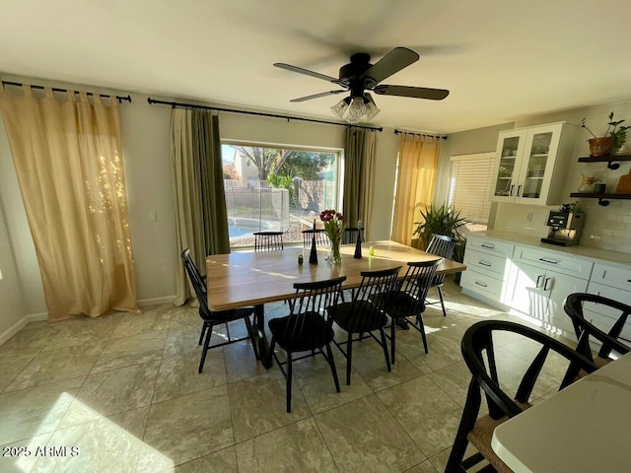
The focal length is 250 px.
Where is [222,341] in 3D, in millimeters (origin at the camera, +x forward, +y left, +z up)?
(2428, 903, -1017)

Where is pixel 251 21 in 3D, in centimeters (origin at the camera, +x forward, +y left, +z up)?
(147, 37, 126)

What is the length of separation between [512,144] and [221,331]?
4158 mm

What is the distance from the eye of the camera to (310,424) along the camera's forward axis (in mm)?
1611

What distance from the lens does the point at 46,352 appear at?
2.20m

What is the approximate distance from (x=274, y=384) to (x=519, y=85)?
10.9ft

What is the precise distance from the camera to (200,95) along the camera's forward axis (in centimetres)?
271

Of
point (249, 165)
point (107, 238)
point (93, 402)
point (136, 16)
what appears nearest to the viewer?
point (136, 16)

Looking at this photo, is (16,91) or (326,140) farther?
(326,140)

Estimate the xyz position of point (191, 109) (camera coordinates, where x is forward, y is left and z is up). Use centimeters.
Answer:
(282, 139, 143)

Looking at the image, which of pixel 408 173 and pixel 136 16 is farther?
pixel 408 173

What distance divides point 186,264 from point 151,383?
3.03ft

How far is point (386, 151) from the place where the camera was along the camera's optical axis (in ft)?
13.2

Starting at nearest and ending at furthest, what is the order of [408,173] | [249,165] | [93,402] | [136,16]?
[136,16]
[93,402]
[249,165]
[408,173]

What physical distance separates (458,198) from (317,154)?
2.51m

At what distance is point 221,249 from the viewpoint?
320cm

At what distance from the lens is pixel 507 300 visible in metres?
3.06

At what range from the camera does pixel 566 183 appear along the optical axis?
9.80 feet

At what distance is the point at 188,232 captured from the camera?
3.02 m

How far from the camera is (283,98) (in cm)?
276

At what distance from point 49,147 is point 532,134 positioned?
5.17 meters

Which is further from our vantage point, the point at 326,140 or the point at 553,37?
the point at 326,140

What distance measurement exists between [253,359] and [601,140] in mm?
4030
